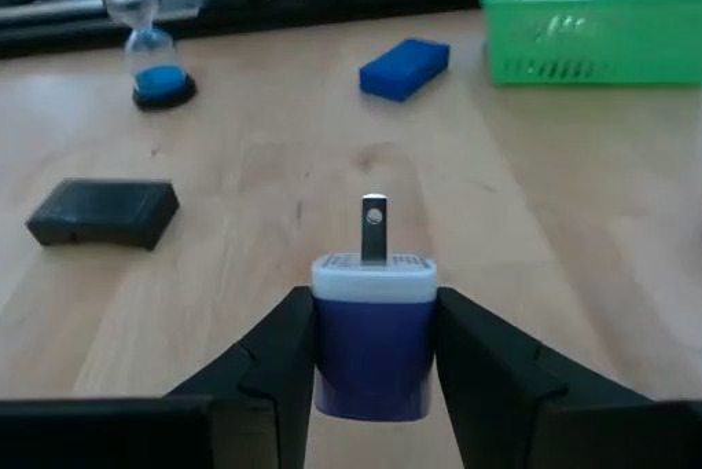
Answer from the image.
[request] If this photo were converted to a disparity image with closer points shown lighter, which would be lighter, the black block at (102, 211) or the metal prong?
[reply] The metal prong.
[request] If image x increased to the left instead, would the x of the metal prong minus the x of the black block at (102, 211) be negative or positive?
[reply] Negative.
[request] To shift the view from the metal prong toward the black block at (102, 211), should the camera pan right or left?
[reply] Left.
